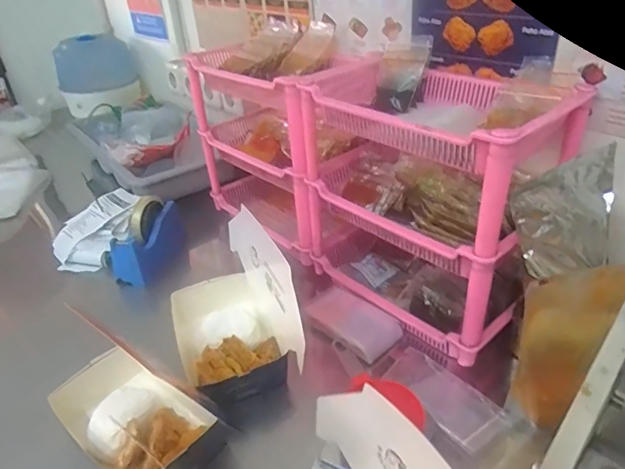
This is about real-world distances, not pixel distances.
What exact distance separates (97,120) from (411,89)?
3.316ft

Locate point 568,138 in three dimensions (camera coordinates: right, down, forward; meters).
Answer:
(0.302, -0.114, 0.555)

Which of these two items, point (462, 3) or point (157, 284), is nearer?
point (462, 3)

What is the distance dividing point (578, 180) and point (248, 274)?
45.7 centimetres

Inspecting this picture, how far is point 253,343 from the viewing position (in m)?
0.645

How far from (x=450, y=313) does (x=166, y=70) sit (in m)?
0.988

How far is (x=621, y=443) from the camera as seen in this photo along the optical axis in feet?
2.180

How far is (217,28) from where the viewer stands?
1.082 m

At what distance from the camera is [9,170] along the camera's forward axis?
1.236 m

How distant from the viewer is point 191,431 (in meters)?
0.547

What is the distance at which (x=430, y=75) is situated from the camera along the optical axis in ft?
2.207

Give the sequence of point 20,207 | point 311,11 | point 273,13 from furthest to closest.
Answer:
point 20,207
point 273,13
point 311,11

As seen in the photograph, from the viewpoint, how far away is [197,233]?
3.666 feet

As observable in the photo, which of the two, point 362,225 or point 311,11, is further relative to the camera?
point 311,11

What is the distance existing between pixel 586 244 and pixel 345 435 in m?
0.338

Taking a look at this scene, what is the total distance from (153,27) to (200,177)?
0.608 metres

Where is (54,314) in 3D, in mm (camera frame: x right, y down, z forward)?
(-729, 226, 1323)

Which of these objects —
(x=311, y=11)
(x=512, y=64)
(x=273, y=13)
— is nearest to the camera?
(x=512, y=64)

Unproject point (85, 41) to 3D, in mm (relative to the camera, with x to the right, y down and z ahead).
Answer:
(-697, -593, 1439)

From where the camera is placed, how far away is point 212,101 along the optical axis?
3.639 feet

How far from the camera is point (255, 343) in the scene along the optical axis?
64.7 cm

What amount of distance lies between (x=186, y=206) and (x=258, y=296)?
0.450m

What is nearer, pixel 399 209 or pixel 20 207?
pixel 399 209
